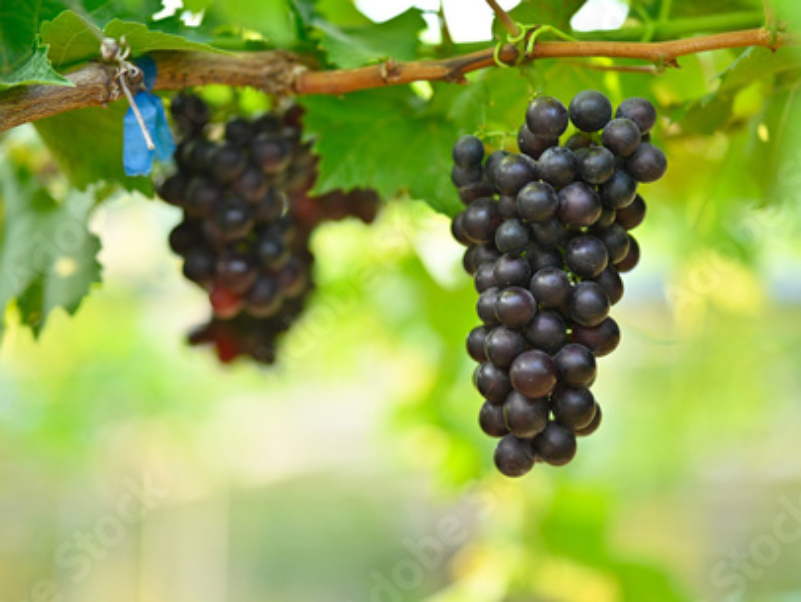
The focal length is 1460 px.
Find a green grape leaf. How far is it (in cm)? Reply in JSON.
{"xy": [87, 38], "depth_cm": 71.2}
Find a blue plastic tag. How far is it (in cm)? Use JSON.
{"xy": [154, 127], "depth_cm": 73.9}
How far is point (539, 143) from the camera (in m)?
0.706
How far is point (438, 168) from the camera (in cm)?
82.8
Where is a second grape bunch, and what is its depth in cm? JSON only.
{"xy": [551, 265], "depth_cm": 70.1}
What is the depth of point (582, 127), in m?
0.704
